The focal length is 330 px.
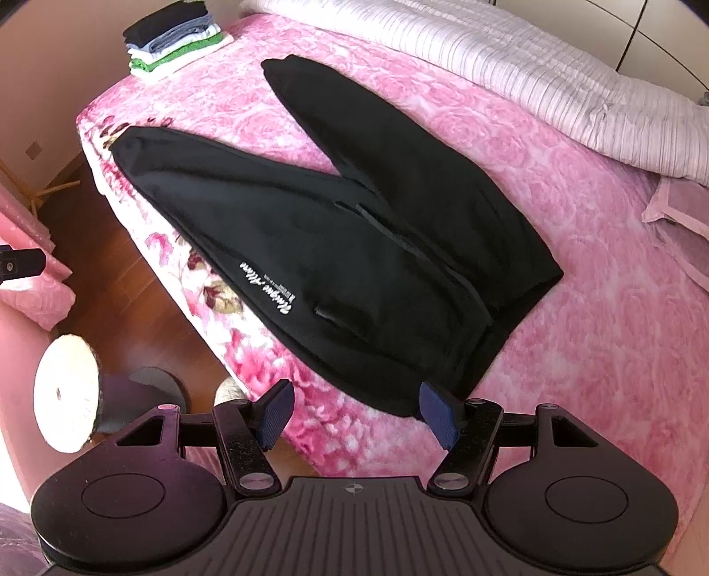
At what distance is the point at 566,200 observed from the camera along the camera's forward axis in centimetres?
53.0

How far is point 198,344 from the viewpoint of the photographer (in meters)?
1.09

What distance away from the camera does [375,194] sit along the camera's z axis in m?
0.49

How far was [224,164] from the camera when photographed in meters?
0.53

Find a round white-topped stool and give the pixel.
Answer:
[67,399]

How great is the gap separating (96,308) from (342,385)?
136.0cm

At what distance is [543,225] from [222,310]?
1.788ft

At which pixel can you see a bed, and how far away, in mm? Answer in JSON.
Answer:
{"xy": [576, 310], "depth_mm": 438}

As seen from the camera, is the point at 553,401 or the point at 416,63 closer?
the point at 553,401

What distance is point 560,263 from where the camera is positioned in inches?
18.61

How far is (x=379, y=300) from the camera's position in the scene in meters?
0.42

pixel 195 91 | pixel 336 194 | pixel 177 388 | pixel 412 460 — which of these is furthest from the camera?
pixel 177 388

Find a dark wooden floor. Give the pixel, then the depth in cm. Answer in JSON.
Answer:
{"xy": [111, 284], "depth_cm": 117.3}

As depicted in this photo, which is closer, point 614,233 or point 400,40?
point 614,233

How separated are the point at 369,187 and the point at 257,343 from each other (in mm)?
287

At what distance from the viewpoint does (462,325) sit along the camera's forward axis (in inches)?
16.51

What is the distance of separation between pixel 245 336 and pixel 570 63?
43.88 inches

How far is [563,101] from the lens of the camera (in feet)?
1.79

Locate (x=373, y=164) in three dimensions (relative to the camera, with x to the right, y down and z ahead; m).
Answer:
(0.032, -0.249, 0.536)

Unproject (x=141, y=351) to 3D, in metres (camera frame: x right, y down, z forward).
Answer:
(-0.827, 0.166, 1.074)
